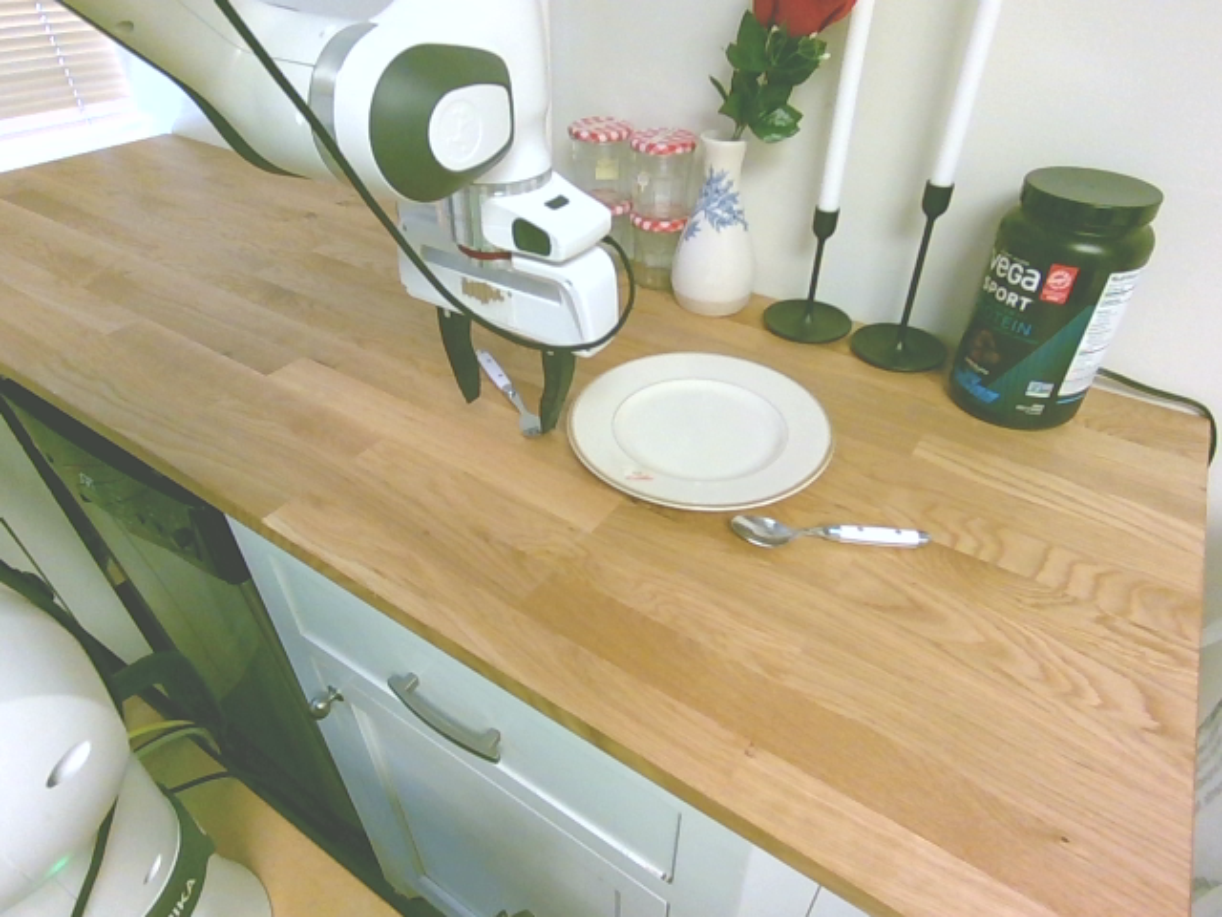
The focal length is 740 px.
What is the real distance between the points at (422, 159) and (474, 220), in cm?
10.8
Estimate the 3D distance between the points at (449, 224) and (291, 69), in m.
0.142
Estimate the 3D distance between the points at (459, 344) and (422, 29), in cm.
27.6
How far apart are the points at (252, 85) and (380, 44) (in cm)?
8.9
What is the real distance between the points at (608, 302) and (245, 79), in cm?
26.5
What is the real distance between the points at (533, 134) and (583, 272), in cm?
9.6
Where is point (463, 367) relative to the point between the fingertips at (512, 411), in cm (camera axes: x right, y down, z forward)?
-4.3, -3.8, -1.2
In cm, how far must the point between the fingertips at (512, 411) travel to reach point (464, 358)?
6.4
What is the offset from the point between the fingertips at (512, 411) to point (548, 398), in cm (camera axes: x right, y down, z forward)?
3.7, -0.8, -5.2
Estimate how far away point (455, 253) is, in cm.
58.7
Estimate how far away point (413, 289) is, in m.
0.633
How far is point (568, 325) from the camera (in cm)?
55.9
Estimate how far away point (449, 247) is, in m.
0.584
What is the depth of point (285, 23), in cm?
43.6
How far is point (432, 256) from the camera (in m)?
0.604
